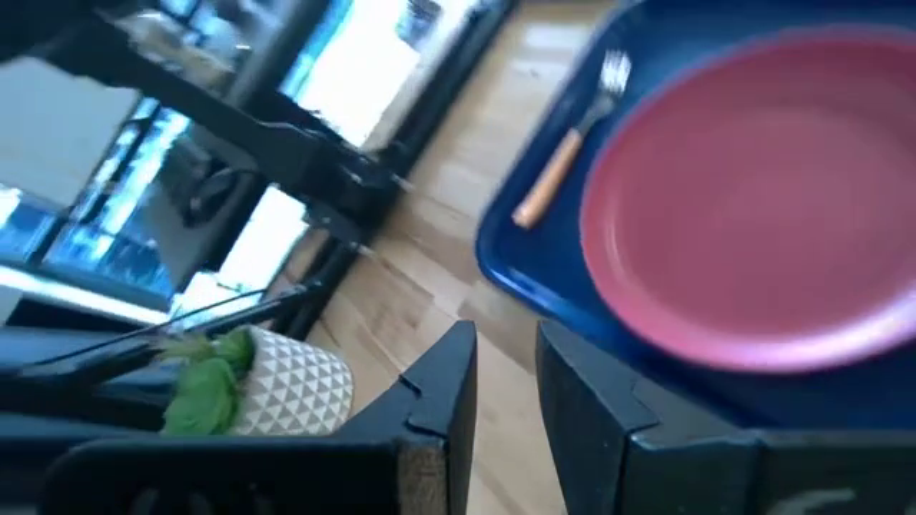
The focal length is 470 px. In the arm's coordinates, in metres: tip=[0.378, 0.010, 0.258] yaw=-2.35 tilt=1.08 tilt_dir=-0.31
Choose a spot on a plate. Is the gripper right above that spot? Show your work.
Plate: pixel (749, 221)
Going straight down, the gripper lands at: (763, 459)
Offset right in the picture ≈ 0.038 m, ignoring height (the point only appears left of the landing spot because of the viewpoint)
Offset up in the picture ≈ 0.158 m
Picture right, in the arm's axes = (cos(yaw), sin(yaw)) = (cos(-2.35), sin(-2.35)) = (-0.703, -0.711)
Picture up, in the arm's axes = (-sin(yaw), cos(yaw)) = (0.711, -0.703)
Move = offset right × picture right + offset up × picture up = 0.038 × (-0.703, -0.711) + 0.158 × (0.711, -0.703) = (0.086, -0.138) m
New position = tip + move = (0.378, 0.010) + (0.086, -0.138) = (0.464, -0.128) m
Length of the move = √(0.086² + (-0.138)²) = 0.163 m
Lined up (within 0.02 m)? 0.163 ≥ 0.02, so no
